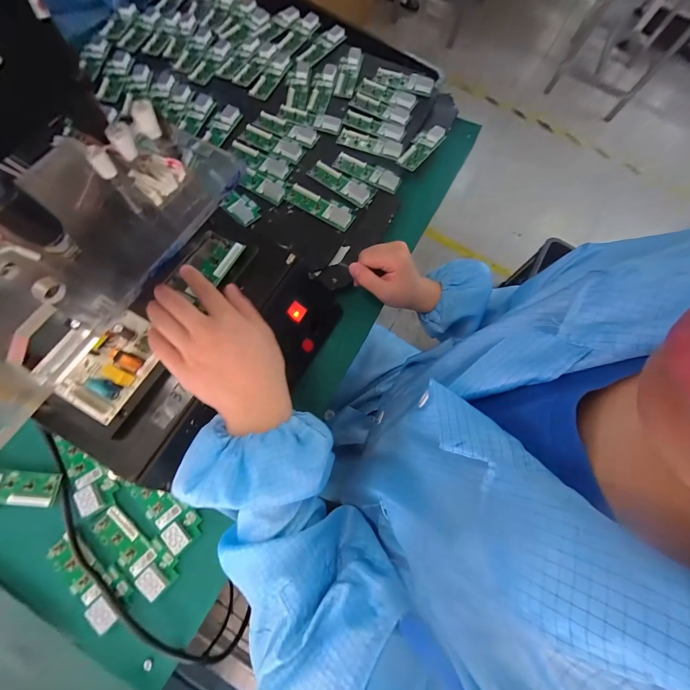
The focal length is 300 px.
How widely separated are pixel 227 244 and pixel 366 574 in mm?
316

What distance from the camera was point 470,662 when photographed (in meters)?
0.15

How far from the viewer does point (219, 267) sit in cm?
29.9

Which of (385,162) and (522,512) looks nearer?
(522,512)

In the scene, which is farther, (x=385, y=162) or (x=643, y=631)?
(x=385, y=162)

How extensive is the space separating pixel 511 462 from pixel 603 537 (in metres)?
0.05

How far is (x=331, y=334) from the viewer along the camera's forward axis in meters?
0.39

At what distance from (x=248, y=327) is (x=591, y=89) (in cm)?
253.5

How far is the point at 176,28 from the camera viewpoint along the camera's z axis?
0.52 meters

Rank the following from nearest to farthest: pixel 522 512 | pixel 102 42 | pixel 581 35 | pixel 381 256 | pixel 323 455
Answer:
pixel 522 512, pixel 323 455, pixel 381 256, pixel 102 42, pixel 581 35

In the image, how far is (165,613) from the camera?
296 mm

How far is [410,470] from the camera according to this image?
9.98 inches

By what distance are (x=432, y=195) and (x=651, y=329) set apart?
1.155ft

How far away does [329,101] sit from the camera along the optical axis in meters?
0.49

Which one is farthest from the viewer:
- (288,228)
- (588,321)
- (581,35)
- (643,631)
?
(581,35)

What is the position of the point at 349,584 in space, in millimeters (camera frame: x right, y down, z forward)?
(4, 182, 231)

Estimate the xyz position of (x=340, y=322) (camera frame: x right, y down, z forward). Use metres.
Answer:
(-0.006, -0.030, 0.394)

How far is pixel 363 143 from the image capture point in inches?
18.15

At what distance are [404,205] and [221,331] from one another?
324 millimetres

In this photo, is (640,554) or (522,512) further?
(522,512)

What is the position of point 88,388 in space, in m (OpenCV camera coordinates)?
(-0.218, 0.037, 0.258)

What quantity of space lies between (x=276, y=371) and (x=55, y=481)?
271mm

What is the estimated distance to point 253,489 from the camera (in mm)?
208
